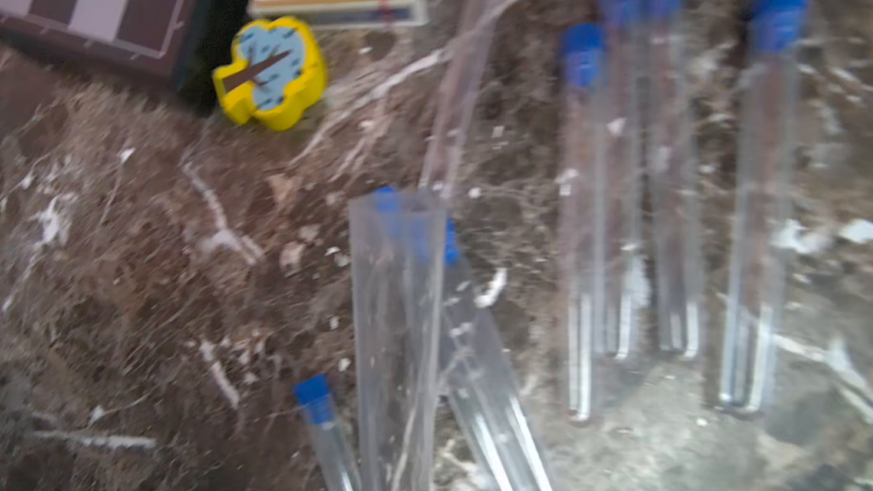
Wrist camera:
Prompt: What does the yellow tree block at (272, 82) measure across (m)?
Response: 0.057 metres

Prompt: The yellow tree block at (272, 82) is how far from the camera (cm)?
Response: 19.9 centimetres

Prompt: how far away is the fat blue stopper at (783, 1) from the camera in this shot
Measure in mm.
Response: 154 millimetres

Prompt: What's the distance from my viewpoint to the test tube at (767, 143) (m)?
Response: 0.164 metres

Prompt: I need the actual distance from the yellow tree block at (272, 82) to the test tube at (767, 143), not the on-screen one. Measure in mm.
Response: 221 millimetres

